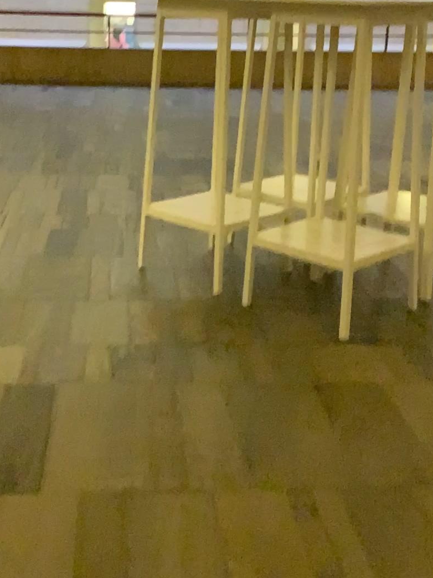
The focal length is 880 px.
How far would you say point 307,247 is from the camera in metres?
3.53

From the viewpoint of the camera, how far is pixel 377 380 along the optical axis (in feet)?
9.23

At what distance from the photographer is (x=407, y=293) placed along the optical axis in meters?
3.53

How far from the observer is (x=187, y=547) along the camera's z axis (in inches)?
77.7

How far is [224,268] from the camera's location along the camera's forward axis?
150 inches

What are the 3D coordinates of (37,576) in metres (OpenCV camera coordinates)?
(-0.37, 0.58, 1.86)

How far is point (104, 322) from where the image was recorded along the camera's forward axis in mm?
3167

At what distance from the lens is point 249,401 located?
8.67ft

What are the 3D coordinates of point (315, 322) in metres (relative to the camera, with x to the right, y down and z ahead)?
(0.36, 0.12, 3.28)

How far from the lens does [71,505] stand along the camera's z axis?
2.09 m

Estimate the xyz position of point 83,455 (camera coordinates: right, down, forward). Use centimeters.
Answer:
(-34, 43, 231)

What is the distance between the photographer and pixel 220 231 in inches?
147
